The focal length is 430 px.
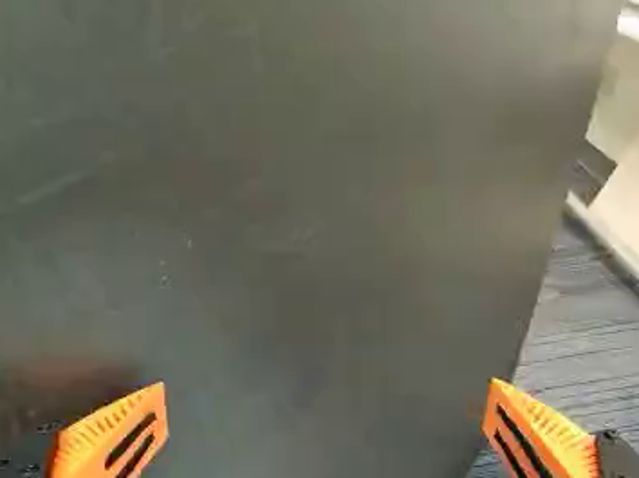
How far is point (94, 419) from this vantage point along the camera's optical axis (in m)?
0.139

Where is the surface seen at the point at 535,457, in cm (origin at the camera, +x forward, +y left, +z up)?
(13.3, -7.1, -7.1)

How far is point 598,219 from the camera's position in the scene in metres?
1.455

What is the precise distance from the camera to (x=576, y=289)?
1340 millimetres

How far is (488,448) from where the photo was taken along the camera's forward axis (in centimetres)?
97.4

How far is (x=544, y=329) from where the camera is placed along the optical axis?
1.235m

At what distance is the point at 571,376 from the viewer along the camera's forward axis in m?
1.105

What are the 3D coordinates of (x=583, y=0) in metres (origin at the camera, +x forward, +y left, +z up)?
(0.404, -0.231, 0.207)

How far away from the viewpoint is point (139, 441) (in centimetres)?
16.0

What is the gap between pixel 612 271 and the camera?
54.36 inches

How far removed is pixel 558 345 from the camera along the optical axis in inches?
46.74

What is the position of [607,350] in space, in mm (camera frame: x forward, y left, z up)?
(1152, -793, -308)
